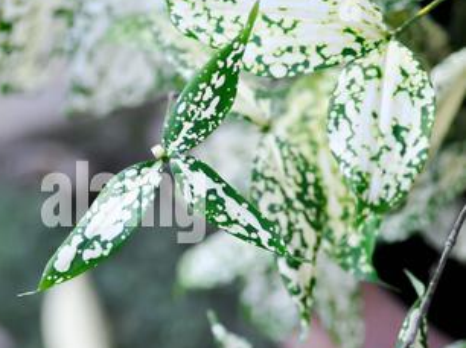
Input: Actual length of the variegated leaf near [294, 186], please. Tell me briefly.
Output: I'd put the variegated leaf near [294, 186] at 3.6 inches.
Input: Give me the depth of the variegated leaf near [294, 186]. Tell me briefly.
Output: 24.1 inches.
